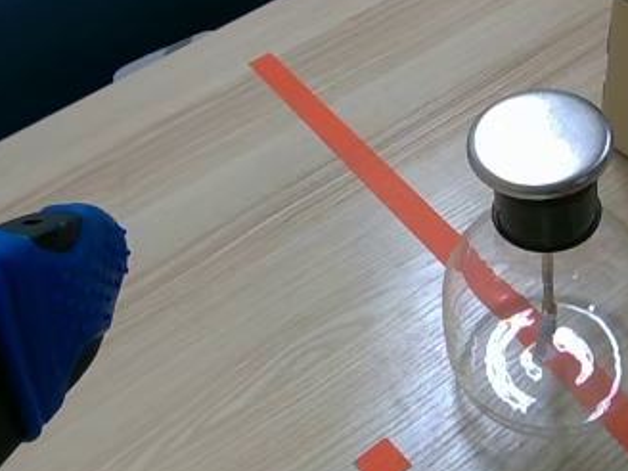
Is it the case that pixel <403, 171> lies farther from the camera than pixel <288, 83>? No
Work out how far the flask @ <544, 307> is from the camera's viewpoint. Approx. 290 mm
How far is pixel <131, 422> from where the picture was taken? Approx. 401 mm
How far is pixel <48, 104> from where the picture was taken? Approx. 652 mm
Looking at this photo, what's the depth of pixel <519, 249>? Approx. 280 mm
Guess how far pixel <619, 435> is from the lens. Approx. 336 mm
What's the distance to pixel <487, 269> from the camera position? Approx. 299 mm
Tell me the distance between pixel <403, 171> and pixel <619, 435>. Approx. 205 mm
